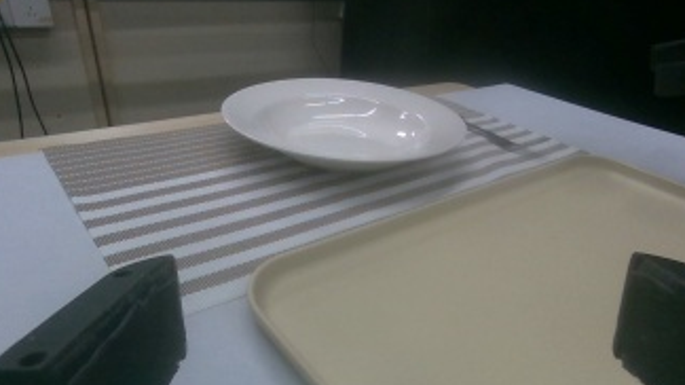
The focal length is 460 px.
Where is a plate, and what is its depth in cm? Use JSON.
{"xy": [352, 125], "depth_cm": 46.1}
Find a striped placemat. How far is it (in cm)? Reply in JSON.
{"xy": [191, 195], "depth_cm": 32.6}
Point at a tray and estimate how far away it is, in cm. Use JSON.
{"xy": [438, 314], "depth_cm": 24.2}
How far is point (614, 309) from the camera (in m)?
0.26
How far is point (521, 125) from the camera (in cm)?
53.3
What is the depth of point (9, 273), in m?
0.24
